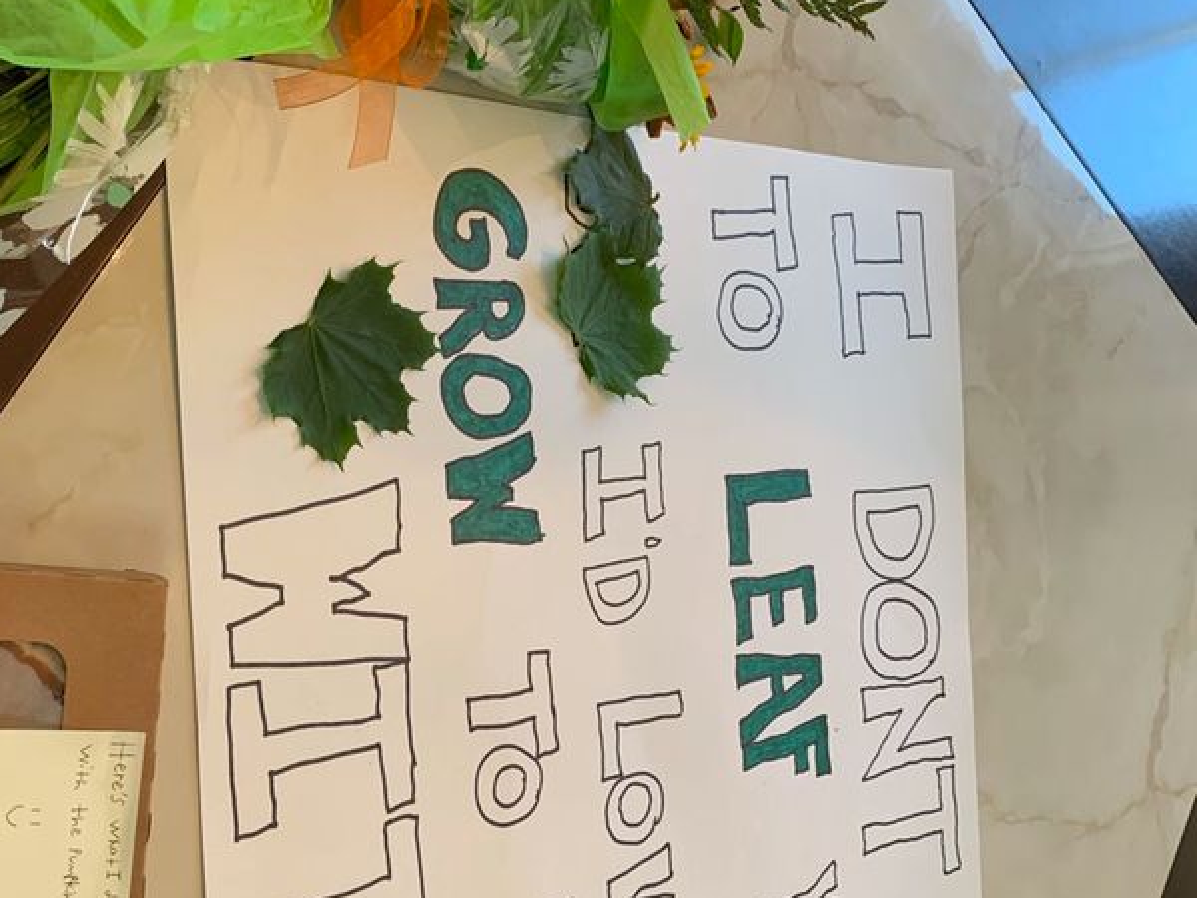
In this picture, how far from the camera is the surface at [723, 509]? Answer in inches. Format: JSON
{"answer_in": 43.7}
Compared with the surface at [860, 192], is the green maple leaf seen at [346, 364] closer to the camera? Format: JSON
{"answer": true}
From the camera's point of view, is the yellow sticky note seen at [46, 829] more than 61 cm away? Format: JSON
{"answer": true}
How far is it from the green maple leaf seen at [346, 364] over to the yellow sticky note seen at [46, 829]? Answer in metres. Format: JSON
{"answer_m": 0.245}
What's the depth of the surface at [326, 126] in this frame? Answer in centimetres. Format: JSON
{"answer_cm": 95.6}
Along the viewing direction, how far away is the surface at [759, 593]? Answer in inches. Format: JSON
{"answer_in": 44.6}
